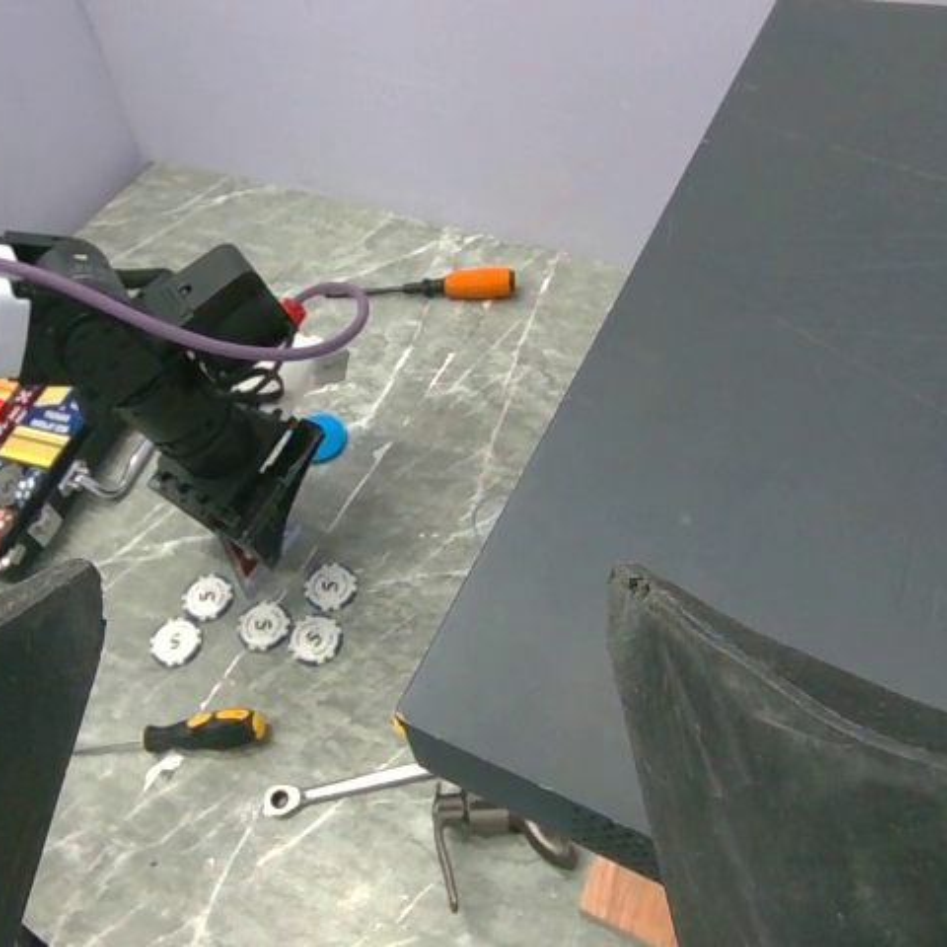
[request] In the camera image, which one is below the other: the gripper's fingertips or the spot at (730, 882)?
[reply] the spot at (730, 882)
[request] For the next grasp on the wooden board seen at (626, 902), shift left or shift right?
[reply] right
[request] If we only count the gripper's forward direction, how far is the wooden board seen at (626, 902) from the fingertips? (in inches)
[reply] 1.6
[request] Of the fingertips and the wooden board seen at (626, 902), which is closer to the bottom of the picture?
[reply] the wooden board seen at (626, 902)
